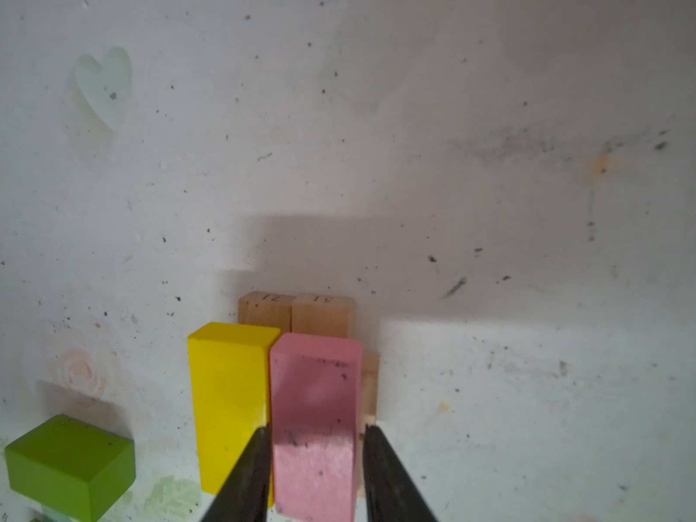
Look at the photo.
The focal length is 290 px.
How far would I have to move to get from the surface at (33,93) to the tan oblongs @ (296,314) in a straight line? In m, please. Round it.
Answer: 0.17 metres
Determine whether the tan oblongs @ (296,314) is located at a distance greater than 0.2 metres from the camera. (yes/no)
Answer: no
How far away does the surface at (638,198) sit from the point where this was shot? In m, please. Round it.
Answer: 0.11 metres
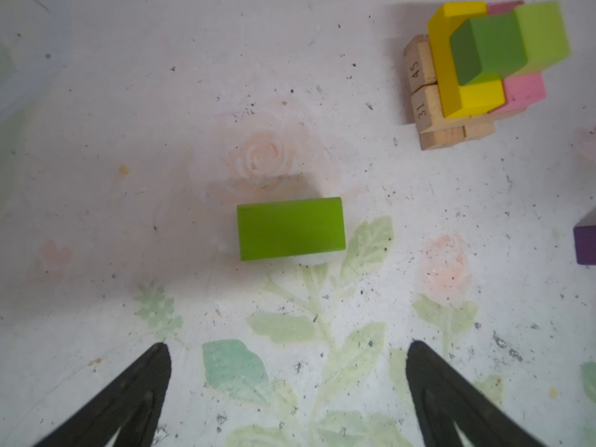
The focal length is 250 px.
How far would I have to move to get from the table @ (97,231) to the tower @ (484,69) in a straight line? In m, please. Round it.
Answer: 0.23 metres
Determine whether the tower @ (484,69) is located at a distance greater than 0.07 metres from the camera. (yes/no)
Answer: yes
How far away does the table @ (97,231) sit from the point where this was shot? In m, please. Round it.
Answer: 0.15 metres
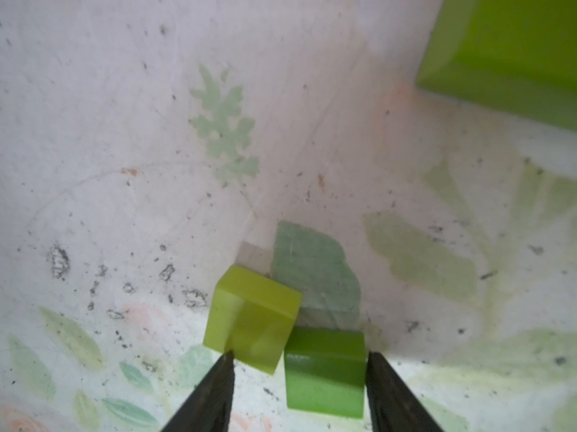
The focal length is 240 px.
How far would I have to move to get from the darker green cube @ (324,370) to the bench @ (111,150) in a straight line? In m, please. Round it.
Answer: 0.11 metres
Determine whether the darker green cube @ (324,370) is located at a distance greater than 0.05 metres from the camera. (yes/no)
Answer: yes
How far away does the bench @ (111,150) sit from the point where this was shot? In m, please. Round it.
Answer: 0.10 metres
